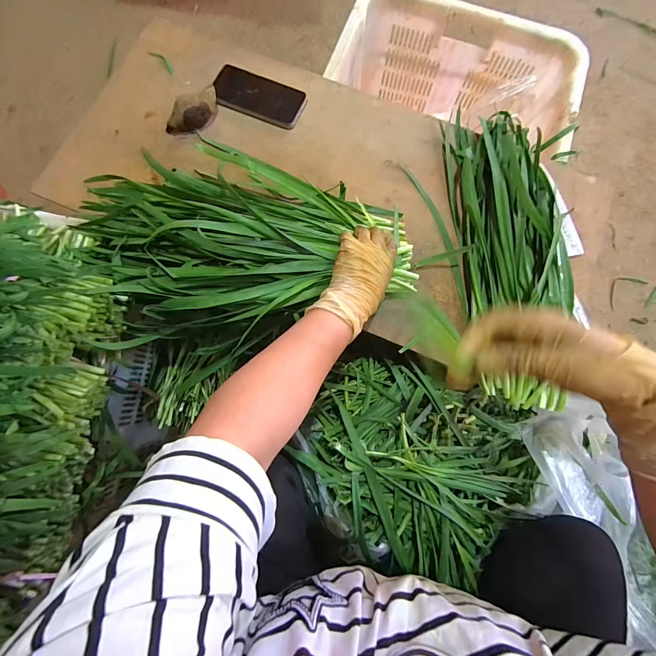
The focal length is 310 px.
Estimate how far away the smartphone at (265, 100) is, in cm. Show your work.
Opposite edges: (213, 81), (300, 113)
Physical size across the line of sight ≈ 16.2 cm
Apparent size = √((300 − 213)² + (113 − 81)²) = 93 px
Distance = focal length × physical size ÷ apparent size = 310 × 16.2 ÷ 93 = 54.0 cm
